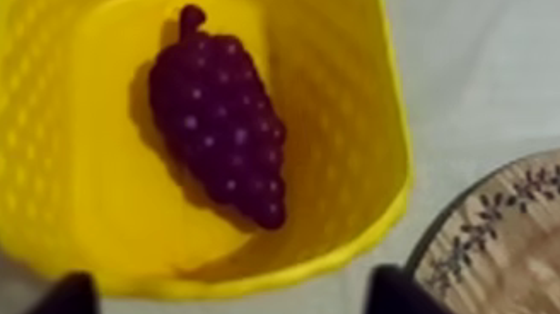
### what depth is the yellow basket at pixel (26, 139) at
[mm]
318 millimeters

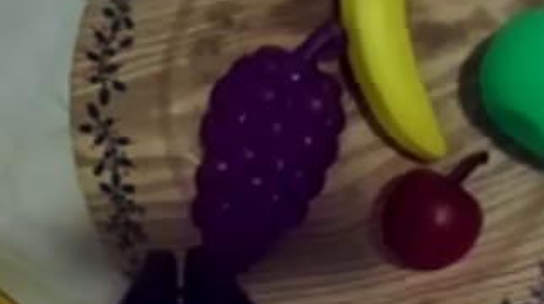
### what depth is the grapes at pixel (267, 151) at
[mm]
304 millimeters

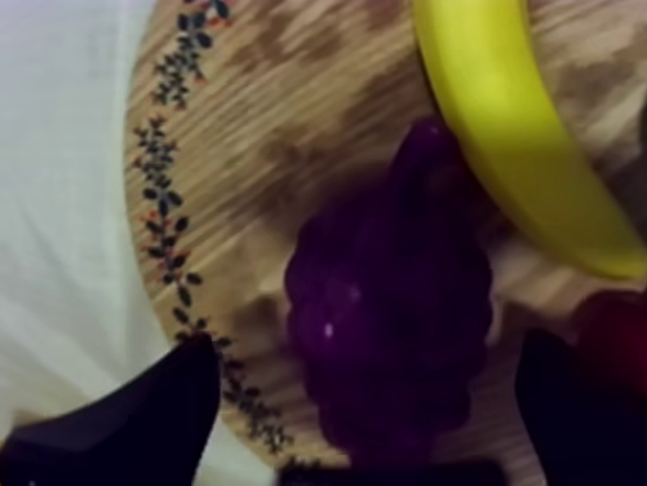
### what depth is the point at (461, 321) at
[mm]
139 millimeters

